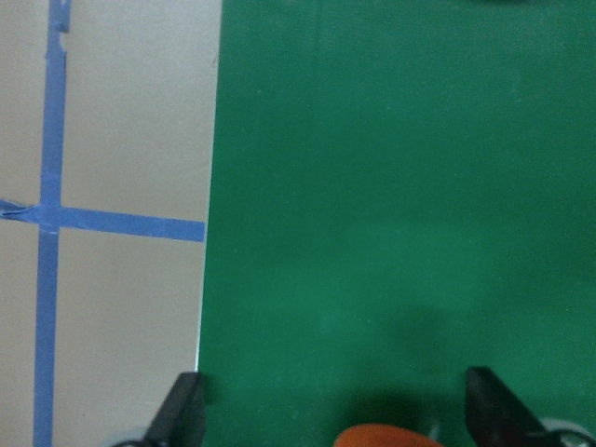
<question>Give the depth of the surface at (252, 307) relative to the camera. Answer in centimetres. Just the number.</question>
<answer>14.5</answer>
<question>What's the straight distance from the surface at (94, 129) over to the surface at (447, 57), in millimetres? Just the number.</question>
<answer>163</answer>
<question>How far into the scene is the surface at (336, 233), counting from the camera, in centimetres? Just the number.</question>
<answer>14.3</answer>
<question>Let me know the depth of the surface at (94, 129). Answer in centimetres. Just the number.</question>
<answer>20.9</answer>
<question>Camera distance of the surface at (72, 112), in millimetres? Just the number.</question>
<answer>209</answer>
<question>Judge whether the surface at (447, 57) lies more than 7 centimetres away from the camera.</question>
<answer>Yep</answer>
